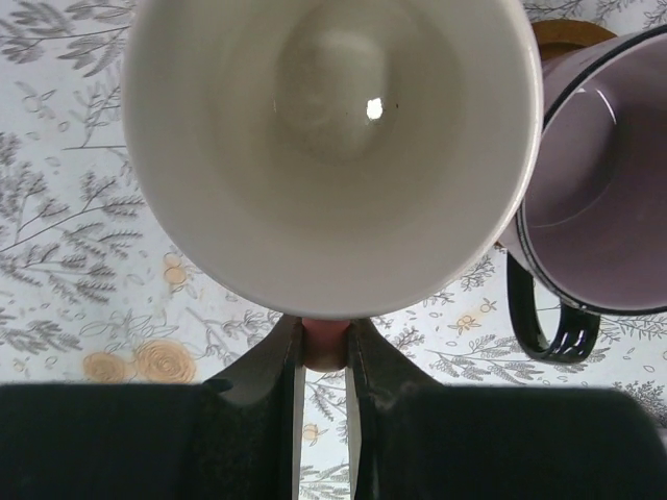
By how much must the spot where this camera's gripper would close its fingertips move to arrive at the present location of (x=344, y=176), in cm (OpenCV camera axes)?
(0.6, -4.2, -3.1)

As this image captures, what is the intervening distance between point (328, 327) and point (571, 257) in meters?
0.117

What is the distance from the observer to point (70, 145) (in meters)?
0.212

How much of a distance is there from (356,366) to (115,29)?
0.663ft

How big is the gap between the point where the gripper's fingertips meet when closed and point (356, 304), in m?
0.061

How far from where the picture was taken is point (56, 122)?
208 millimetres

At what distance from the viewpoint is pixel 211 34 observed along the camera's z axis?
0.270 ft

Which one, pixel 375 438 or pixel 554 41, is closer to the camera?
pixel 375 438

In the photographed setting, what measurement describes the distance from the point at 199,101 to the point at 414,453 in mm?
80

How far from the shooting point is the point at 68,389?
0.033 metres

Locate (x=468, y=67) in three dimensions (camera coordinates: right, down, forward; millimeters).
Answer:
(28, -40, 85)

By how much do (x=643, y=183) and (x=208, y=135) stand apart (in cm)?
18.4

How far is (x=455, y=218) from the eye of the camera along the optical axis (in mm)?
90

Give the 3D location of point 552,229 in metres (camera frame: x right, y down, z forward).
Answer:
(0.111, -0.013, 0.205)

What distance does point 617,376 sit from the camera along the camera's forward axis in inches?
10.08

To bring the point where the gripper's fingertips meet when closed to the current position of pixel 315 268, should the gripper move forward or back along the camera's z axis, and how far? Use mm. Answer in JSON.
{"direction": "back", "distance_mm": 56}

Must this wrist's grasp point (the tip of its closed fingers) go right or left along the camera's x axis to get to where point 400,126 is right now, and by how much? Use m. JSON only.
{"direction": "right", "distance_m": 0.022}

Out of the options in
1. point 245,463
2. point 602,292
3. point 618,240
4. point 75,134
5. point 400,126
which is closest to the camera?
point 245,463

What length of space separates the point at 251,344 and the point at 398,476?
0.700 feet

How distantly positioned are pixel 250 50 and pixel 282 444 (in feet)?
0.287

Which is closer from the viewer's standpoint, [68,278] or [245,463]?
[245,463]

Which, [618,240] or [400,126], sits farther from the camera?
[618,240]

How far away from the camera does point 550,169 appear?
20.4 cm

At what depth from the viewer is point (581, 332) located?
0.482ft

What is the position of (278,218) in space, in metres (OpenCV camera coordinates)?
(-0.014, -0.009, 0.099)

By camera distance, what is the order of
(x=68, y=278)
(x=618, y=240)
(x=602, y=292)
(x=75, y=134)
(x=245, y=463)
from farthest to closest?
(x=68, y=278) > (x=75, y=134) > (x=618, y=240) > (x=602, y=292) > (x=245, y=463)

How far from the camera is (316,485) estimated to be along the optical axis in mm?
294
